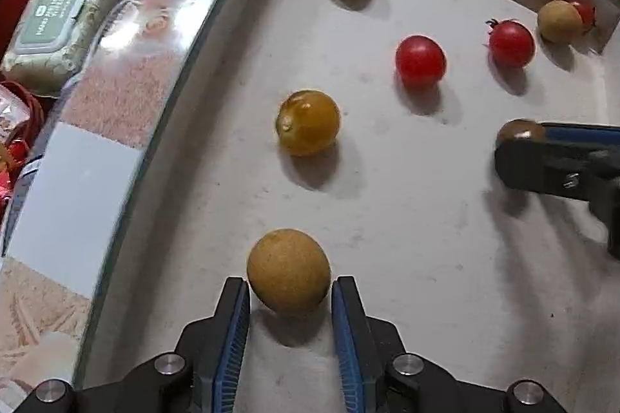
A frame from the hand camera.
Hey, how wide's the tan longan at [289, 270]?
2.6 cm

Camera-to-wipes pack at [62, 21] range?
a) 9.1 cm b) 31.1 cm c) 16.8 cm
b

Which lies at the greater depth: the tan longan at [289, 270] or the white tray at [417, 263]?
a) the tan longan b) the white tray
b

